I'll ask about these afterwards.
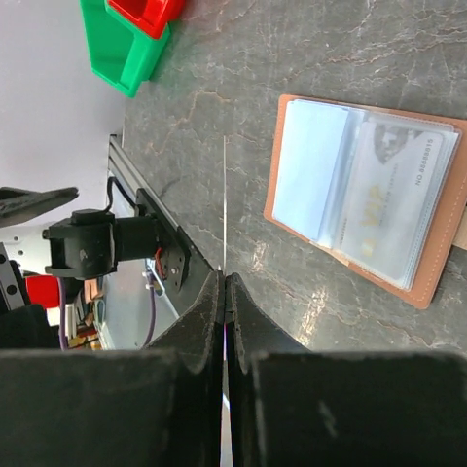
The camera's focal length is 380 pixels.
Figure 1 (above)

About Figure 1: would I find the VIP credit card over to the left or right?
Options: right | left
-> right
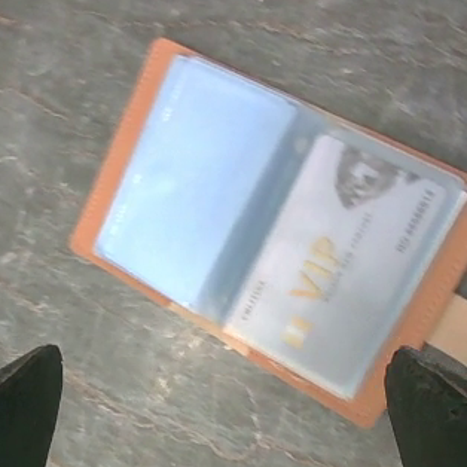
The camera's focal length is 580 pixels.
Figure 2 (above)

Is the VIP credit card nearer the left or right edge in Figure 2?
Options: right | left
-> right
